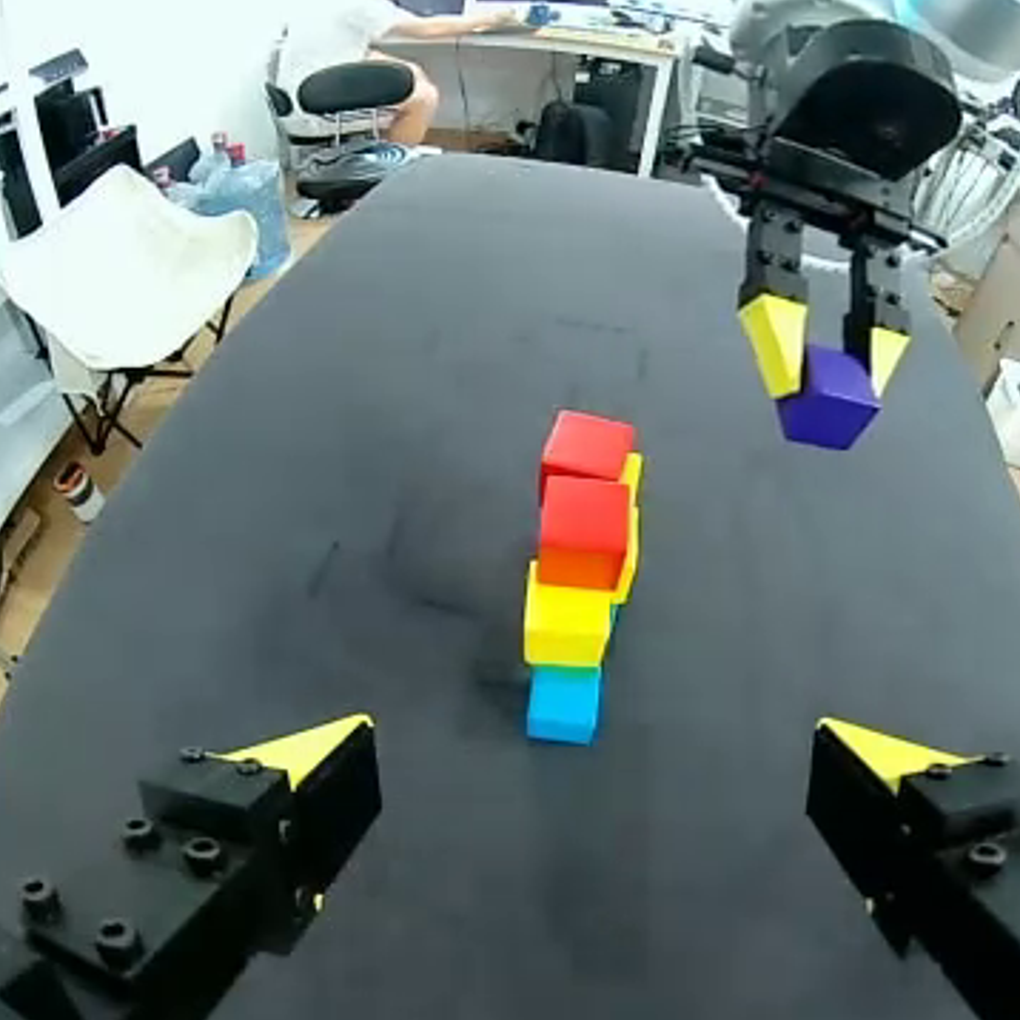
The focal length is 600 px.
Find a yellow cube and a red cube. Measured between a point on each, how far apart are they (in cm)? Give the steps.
Yellow cube: pixel (568, 622), depth ≈ 21.5 cm
Red cube: pixel (585, 511), depth ≈ 21.2 cm
Offset in the image plane ≈ 4.1 cm
Depth offset = 21.5 − 21.2 = 0.3 cm
Total distance = √(offset in the image plane² + depth offset²) = √(4.1² + 0.3²) = 4.1 cm
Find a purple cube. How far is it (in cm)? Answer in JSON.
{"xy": [833, 408], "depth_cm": 22.0}
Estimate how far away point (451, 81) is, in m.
2.399
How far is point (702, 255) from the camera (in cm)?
58.0
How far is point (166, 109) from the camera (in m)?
1.477
